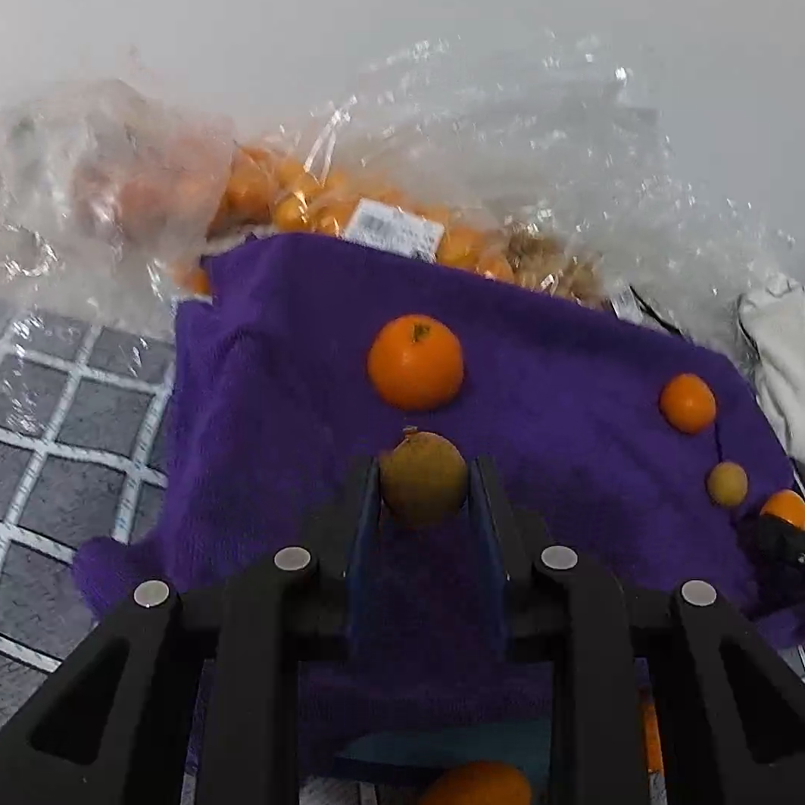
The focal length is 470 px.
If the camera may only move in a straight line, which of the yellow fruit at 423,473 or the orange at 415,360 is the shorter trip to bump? the yellow fruit
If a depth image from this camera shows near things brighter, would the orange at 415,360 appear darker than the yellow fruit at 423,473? yes
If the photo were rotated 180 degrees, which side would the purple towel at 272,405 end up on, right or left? right
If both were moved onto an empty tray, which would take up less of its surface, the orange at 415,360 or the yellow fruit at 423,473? the yellow fruit
